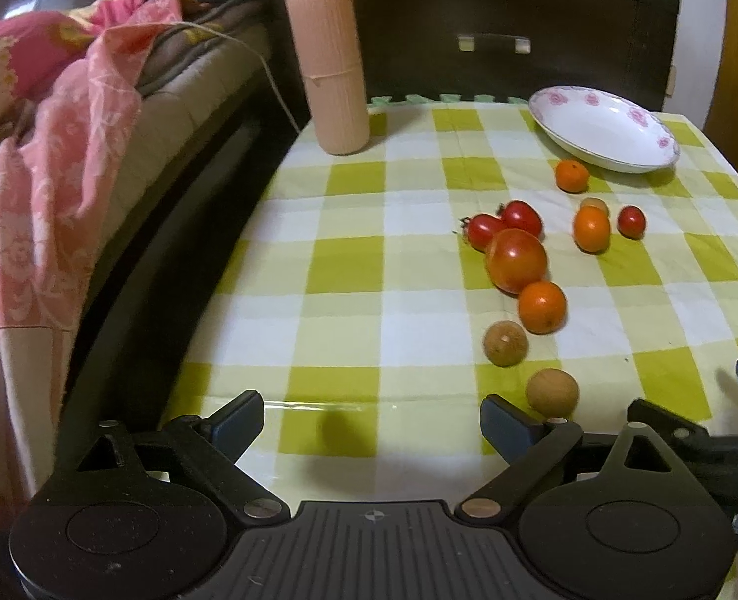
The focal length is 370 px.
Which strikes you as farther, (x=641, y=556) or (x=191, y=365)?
(x=191, y=365)

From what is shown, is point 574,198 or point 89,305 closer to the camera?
point 89,305

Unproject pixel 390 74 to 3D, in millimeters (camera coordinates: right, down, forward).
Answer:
(27, -306, 435)

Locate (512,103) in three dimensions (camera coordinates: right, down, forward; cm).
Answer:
(19.2, -26.7, 42.3)

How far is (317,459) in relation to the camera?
0.620ft

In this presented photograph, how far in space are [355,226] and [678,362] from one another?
273 mm

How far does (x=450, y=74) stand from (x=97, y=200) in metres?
0.442

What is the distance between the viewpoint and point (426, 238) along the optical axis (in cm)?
28.5

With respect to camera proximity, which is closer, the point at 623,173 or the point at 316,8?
the point at 316,8

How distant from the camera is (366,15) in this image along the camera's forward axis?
371mm

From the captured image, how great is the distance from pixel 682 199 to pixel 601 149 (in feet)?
0.356

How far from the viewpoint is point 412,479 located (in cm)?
17.6

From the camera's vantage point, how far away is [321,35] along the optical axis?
0.877ft

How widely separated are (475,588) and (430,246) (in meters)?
0.255

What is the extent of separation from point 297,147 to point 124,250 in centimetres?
24.9

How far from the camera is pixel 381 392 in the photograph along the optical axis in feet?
0.689

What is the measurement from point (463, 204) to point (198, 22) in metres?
0.348

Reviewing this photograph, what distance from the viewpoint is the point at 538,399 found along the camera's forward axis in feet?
0.585

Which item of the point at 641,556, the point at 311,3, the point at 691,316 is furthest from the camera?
the point at 311,3

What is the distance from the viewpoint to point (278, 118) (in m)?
0.439

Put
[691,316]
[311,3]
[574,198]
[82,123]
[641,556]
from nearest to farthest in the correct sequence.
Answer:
[641,556] → [82,123] → [691,316] → [311,3] → [574,198]

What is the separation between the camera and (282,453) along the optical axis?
19.3 centimetres

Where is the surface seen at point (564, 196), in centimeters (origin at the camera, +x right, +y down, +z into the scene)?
(18.0, -9.7, 29.9)
